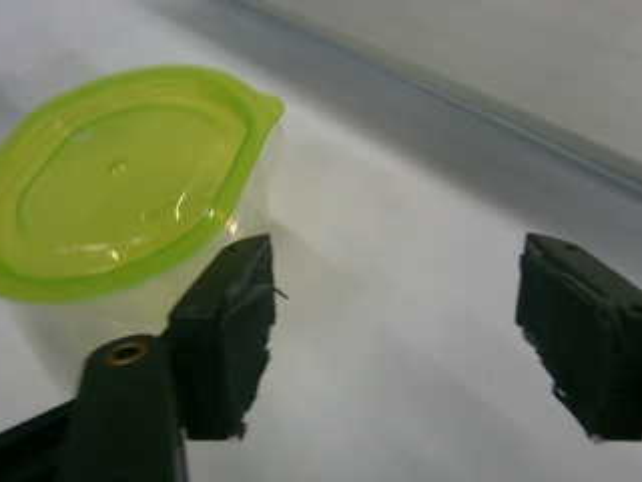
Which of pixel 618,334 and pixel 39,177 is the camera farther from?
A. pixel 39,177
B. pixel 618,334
A. pixel 39,177
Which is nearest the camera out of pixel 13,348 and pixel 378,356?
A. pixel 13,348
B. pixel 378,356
B. pixel 378,356
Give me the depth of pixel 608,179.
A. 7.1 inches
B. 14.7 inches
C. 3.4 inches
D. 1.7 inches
A. 7.1 inches
